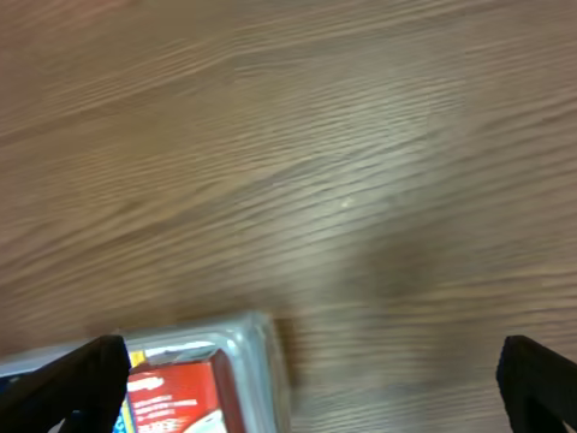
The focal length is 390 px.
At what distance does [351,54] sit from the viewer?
0.316 metres

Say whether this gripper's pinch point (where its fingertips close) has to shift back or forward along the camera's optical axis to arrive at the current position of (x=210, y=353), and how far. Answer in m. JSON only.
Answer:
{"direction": "forward", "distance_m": 0.181}

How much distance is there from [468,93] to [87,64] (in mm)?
341

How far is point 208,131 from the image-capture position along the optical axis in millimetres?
346

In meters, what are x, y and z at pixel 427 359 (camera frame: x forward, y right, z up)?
(0.306, 0.111, -0.114)

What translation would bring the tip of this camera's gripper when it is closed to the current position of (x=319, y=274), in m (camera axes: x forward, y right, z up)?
(0.230, 0.021, -0.014)

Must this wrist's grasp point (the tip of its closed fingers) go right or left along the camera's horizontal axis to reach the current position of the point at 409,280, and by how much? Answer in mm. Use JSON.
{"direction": "right", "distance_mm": 92}

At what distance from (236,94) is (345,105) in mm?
96

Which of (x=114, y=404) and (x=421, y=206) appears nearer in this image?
(x=114, y=404)

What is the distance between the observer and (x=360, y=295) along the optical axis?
318 millimetres

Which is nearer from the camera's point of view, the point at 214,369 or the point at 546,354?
the point at 546,354

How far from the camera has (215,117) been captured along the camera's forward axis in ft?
1.130

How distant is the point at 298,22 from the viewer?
326mm

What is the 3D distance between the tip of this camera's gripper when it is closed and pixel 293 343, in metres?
0.247

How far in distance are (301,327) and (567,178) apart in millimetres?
238

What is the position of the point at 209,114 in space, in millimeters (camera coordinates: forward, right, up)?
(346, -69, 89)

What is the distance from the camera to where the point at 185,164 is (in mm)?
352

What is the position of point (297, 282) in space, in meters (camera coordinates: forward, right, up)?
(0.330, 0.008, -0.055)

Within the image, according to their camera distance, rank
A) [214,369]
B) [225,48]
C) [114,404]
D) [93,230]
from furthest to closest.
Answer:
[93,230] → [225,48] → [214,369] → [114,404]

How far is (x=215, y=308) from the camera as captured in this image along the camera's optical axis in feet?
1.139

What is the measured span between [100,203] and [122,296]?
0.089 m

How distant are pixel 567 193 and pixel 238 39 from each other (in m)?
0.293

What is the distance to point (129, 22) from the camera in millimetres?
363

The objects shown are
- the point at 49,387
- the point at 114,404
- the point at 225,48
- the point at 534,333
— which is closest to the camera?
the point at 49,387

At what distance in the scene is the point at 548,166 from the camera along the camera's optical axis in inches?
11.13

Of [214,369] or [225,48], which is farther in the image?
[225,48]

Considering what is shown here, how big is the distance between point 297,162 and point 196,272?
132mm
